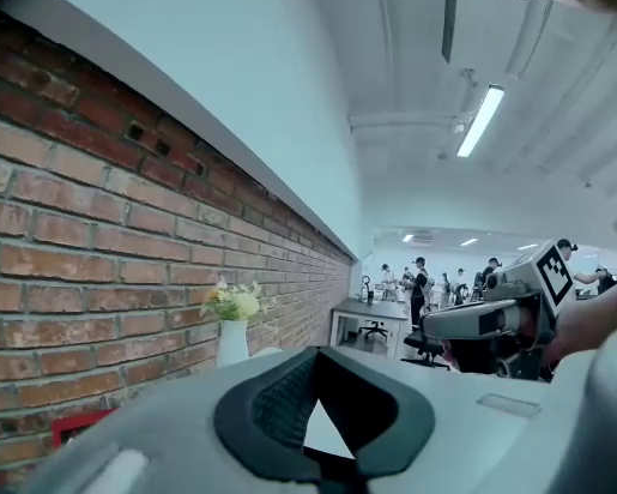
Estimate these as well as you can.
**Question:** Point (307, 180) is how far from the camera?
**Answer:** 80.6 centimetres.

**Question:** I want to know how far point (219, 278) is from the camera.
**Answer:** 53.6 centimetres.

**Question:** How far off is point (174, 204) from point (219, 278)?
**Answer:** 26.0 centimetres.

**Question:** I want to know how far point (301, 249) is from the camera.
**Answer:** 111.8 centimetres.

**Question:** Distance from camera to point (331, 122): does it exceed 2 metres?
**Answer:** No.

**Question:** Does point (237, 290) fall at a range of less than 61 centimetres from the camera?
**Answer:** Yes.

